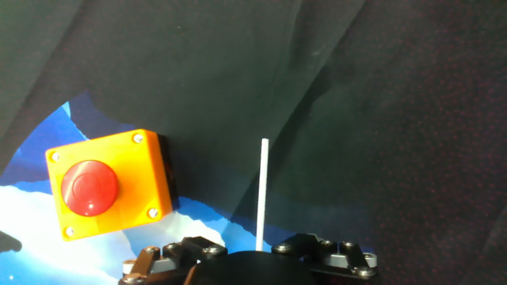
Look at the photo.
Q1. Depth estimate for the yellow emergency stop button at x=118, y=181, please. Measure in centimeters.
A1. about 25.3 cm

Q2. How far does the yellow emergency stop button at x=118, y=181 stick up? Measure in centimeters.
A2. about 8.5 cm

